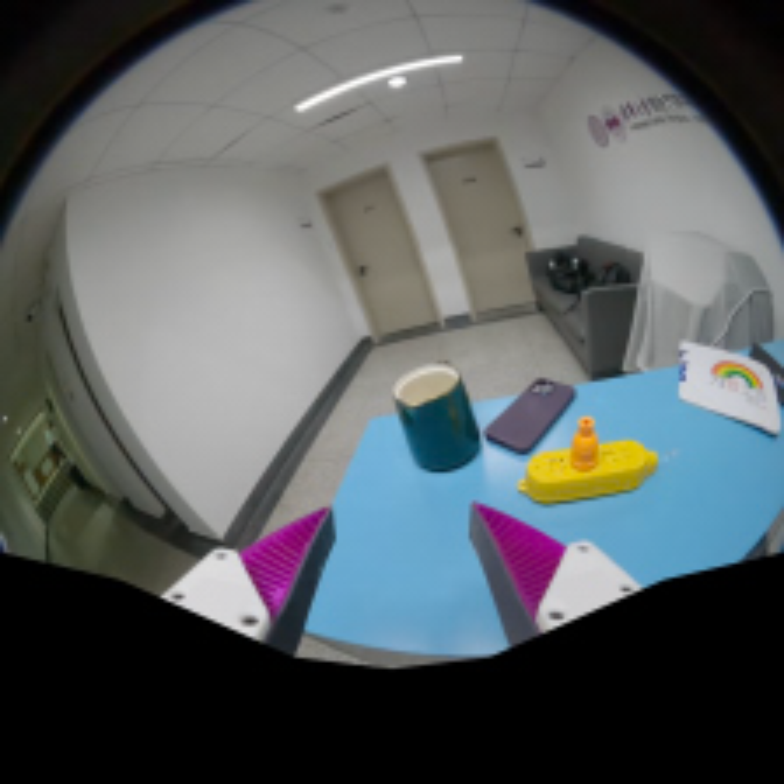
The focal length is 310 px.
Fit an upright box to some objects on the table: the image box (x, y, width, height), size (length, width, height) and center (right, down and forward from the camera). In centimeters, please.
- yellow plastic toy: [518, 416, 140, 88]; [17.8, 4.9, 6.8]; [22.3, 8.0, 27.1] cm

